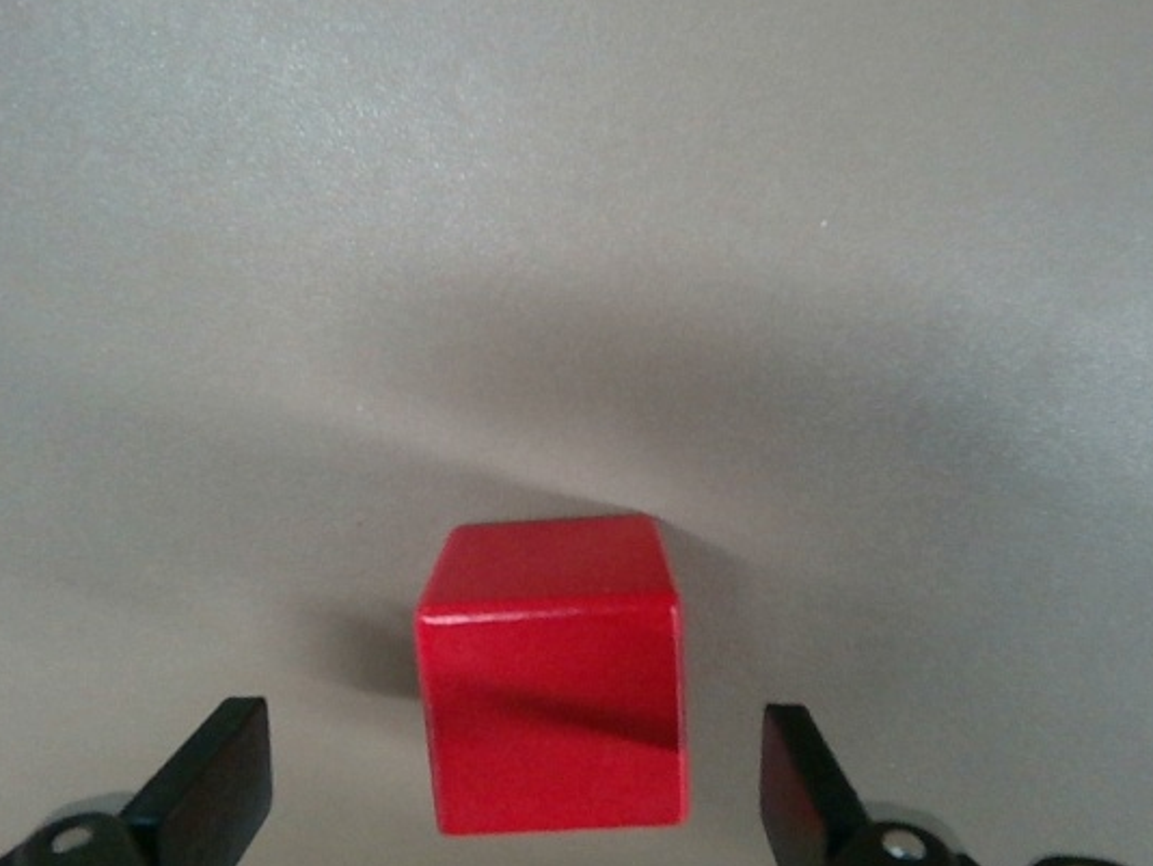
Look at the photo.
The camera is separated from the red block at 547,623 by 149 mm.
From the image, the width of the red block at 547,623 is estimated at 47 mm.
